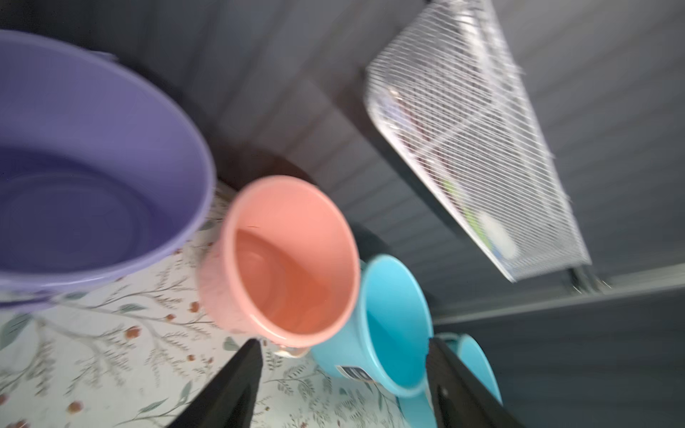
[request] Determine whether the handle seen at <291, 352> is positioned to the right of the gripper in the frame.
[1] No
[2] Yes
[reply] 1
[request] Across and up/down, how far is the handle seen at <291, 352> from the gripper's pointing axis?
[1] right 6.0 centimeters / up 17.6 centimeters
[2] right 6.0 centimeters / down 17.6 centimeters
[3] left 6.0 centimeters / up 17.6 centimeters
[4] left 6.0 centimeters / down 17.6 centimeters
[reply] 4
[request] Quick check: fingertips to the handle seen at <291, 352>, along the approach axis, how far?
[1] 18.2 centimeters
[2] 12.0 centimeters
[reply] 2
